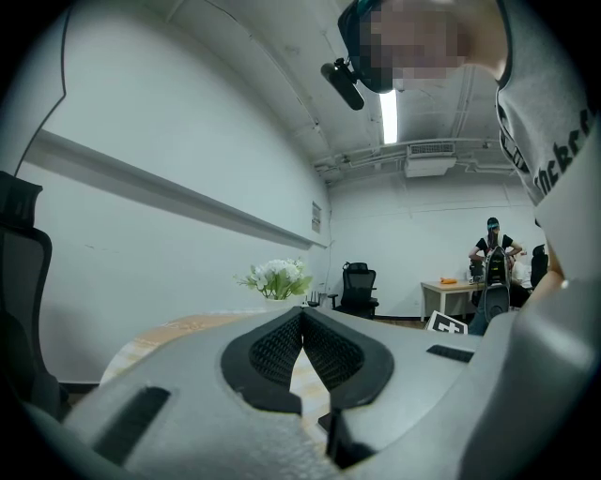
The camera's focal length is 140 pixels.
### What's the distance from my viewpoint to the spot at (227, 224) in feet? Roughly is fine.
4 feet

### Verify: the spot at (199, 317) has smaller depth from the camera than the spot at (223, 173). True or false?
True

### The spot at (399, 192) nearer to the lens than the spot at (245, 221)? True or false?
False

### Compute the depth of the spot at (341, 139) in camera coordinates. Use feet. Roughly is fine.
7 feet

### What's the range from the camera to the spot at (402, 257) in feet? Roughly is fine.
8 feet

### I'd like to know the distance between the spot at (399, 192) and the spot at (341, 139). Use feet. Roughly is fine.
5 feet

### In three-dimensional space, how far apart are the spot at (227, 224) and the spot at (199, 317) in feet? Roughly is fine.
3 feet

